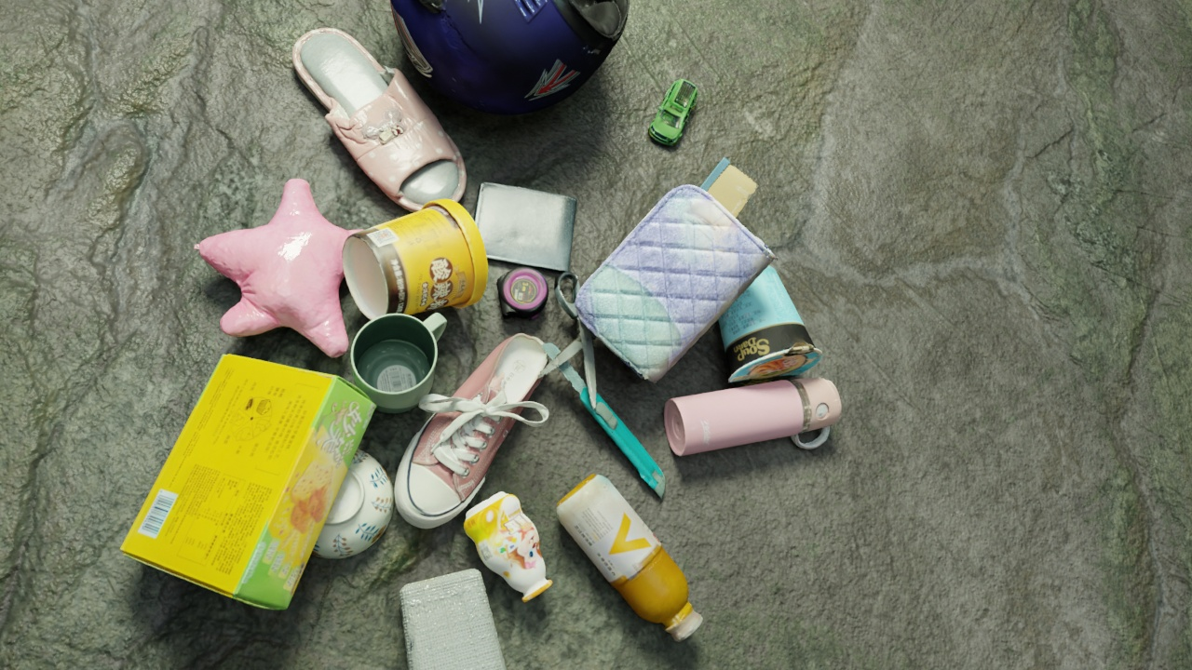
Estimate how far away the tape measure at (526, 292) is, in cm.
97.1
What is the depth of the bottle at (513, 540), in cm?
87.3
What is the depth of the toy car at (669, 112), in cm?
109.2
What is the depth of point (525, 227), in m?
0.997
